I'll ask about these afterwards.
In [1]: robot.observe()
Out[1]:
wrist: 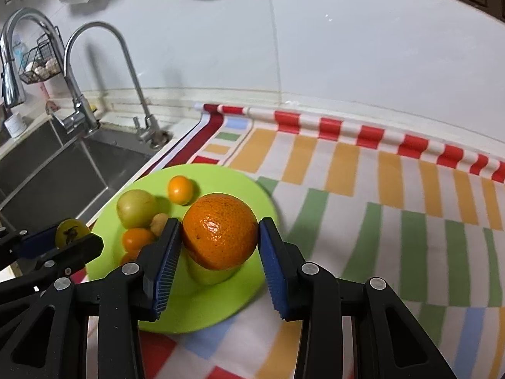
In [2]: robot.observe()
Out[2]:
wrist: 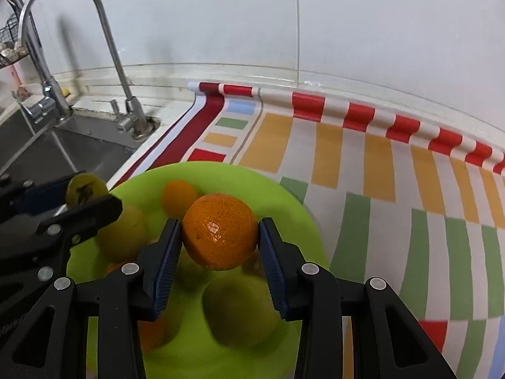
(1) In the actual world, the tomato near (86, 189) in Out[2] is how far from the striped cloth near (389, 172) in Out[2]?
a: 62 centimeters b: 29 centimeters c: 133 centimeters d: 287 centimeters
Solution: b
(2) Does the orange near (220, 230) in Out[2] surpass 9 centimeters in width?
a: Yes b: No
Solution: b
